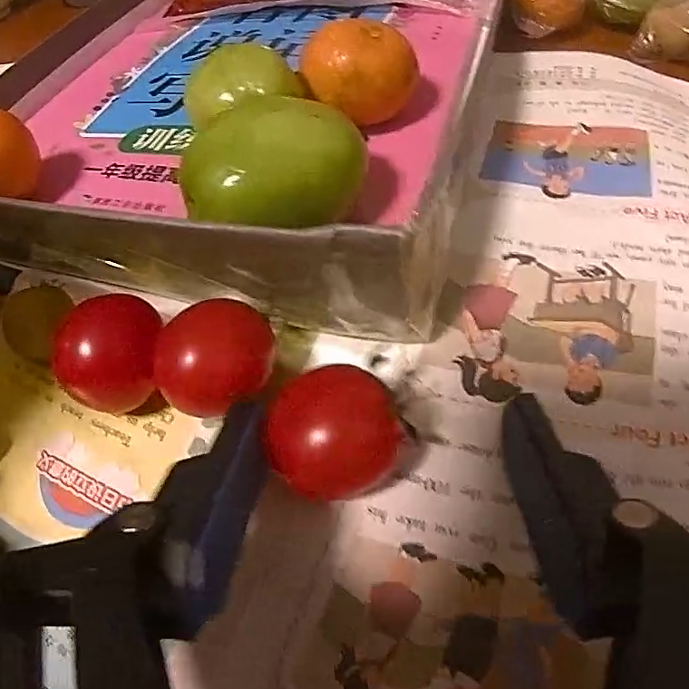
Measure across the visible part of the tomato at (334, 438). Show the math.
True size ≈ 2.8 cm
Opposite edges: (308, 370), (357, 496)
Size in pixels = √((357 - 308)² + (496 - 370)²) = 135 px
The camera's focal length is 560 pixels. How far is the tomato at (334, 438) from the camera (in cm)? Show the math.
Depth = focal length · true size / size in pixels = 560 · 2.8 / 135 = 11.6 cm
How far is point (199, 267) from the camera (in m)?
0.138
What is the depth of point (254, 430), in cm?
10.6
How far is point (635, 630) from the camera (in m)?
0.051
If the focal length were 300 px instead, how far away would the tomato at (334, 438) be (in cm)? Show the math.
Depth = focal length · true size / size in pixels = 300 · 2.8 / 135 = 6.2 cm
